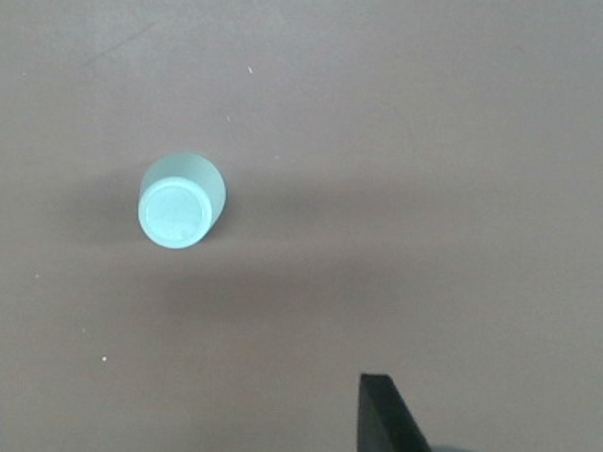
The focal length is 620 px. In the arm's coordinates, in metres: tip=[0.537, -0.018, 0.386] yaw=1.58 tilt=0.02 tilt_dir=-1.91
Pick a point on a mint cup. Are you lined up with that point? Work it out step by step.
Mint cup: pixel (180, 199)
Going straight down, the gripper lands at: (215, 193)
Gap right in the image ≈ -0.026 m
Gap up in the image ≈ 0.000 m
Image right, in the arm's axes = (cos(yaw), sin(yaw)) = (cos(1.58), sin(1.58)) = (-0.009, 1.000)
Image up, in the arm's axes = (-sin(yaw), cos(yaw)) = (-1.000, -0.009)
Move = gap right × image right + gap up × image up = -0.026 × (-0.009, 1.000) + 0.000 × (-1.000, -0.009) = (0.000, -0.026) m
New position = tip + move = (0.537, -0.018) + (0.000, -0.026) = (0.537, -0.044) m
Distance to move = √(0.000² + (-0.026)²) = 0.026 m
Lined up (within 0.02 m)? 0.026 ≥ 0.02, so no
